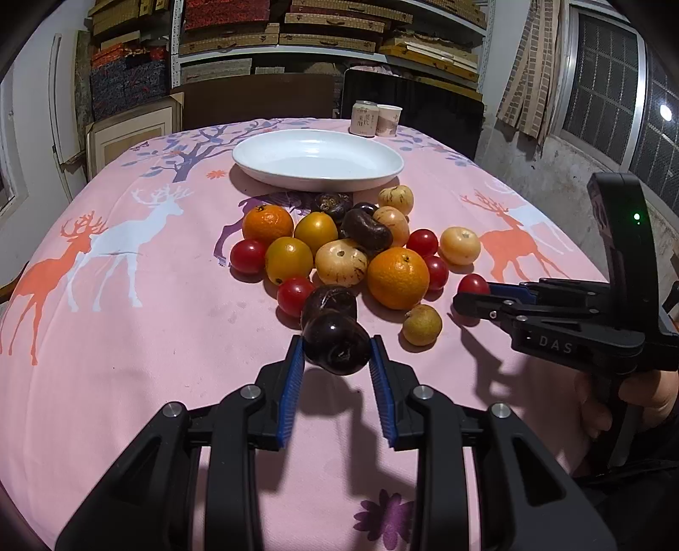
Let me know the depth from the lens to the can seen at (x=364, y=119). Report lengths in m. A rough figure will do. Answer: about 0.54 meters
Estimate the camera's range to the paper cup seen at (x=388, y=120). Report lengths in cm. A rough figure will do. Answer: about 56 centimeters
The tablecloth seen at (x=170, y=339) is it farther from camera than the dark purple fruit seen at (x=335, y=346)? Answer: yes
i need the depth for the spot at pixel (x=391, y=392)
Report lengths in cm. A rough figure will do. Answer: about 8 centimeters
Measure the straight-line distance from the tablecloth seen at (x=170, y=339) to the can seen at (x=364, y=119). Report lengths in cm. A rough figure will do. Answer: about 60 centimeters
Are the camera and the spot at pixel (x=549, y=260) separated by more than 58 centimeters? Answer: no
